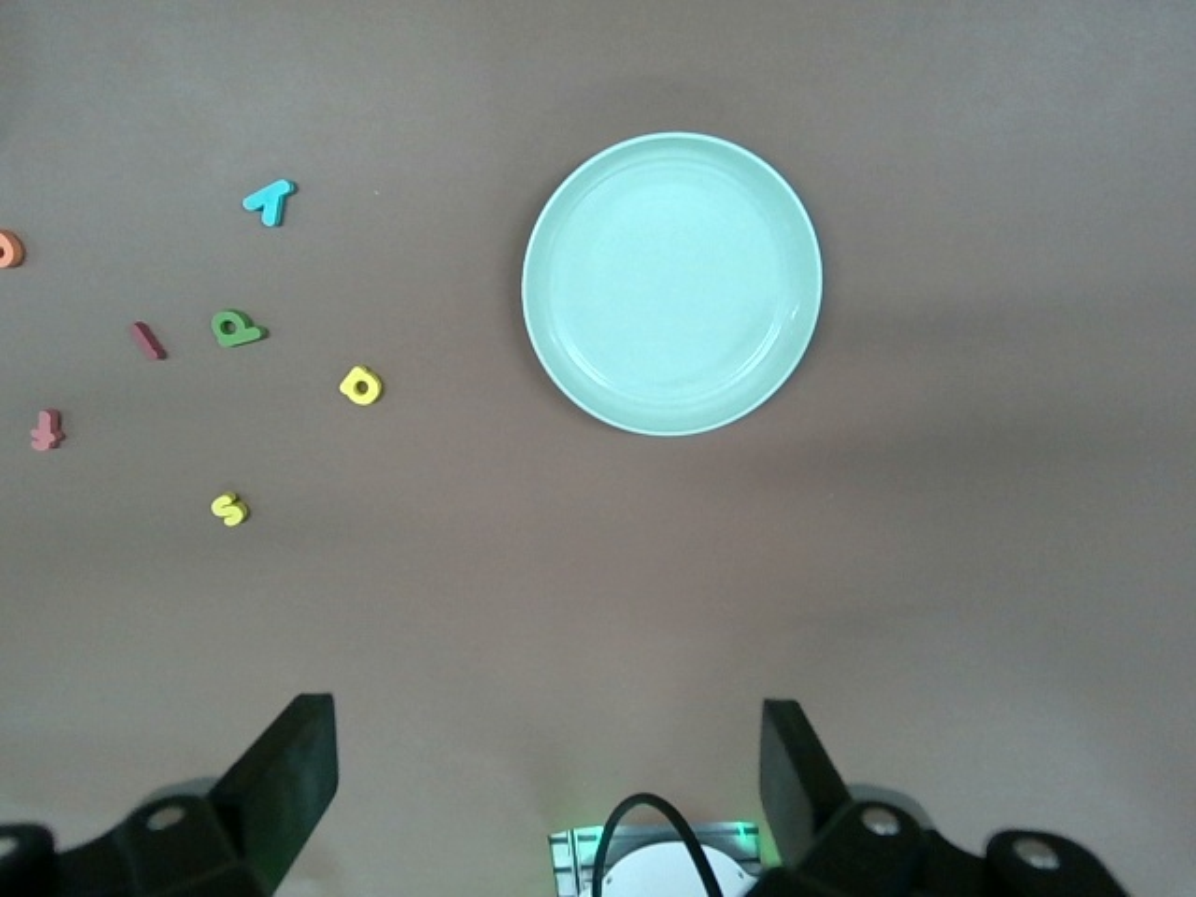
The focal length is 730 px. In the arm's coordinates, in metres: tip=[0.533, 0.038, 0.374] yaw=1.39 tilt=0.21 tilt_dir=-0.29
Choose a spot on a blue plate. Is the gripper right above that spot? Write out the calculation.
Blue plate: pixel (675, 266)
Going straight down, the gripper lands at: (593, 368)
Gap right in the picture ~ 0.057 m
Gap up in the picture ~ 0.069 m
Picture right, in the arm's axes = (cos(yaw), sin(yaw)) = (cos(1.39), sin(1.39)) = (0.180, 0.984)
Picture up, in the arm's axes = (-sin(yaw), cos(yaw)) = (-0.984, 0.180)
Move = gap right * picture right + gap up * picture up = 0.057 * (0.180, 0.984) + 0.069 * (-0.984, 0.180) = (-0.058, 0.069) m
New position = tip + move = (0.533, 0.038) + (-0.058, 0.069) = (0.475, 0.107) m
Length of the move = sqrt((-0.058)**2 + 0.069**2) = 0.090 m
Lined up (within 0.02 m)? 0.090 >= 0.02, so no
